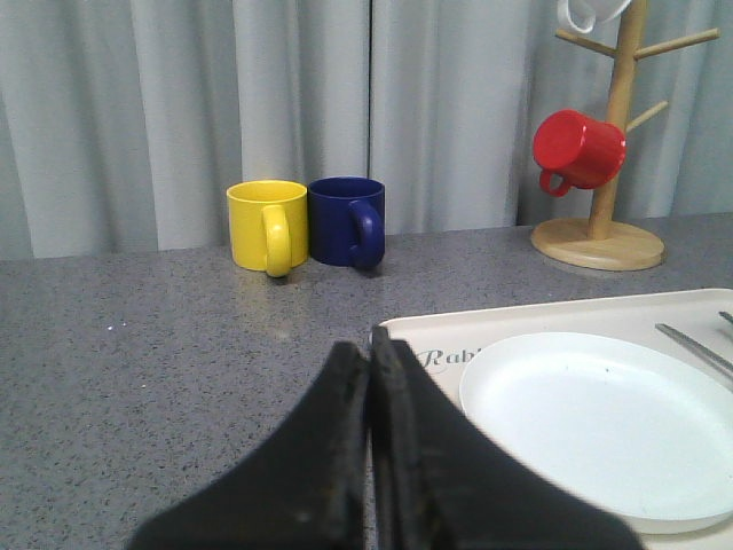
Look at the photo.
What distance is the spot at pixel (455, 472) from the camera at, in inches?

2.7 inches

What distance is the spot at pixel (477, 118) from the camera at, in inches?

27.0 inches

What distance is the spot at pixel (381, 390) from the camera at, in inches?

4.0 inches

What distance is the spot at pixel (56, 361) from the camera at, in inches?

18.0 inches

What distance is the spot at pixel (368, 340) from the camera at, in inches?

19.1 inches

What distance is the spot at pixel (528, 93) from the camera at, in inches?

26.9 inches

